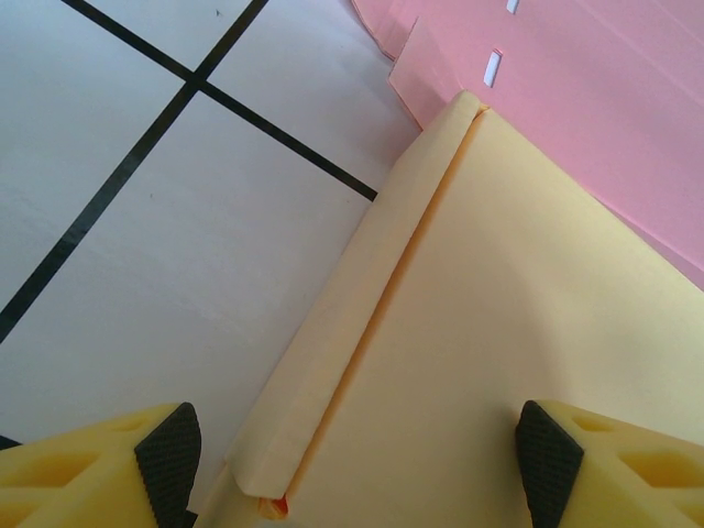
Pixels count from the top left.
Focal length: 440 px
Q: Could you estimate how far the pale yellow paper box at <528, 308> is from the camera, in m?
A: It's roughly 0.097m from the lens.
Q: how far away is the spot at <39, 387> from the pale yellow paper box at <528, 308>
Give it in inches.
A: approx 4.3in
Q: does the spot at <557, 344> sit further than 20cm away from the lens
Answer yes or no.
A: No.
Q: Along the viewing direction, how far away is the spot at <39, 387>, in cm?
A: I'd say 9.3cm.
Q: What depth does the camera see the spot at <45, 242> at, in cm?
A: About 10.0cm from the camera.
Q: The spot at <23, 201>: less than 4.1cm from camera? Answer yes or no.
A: No.
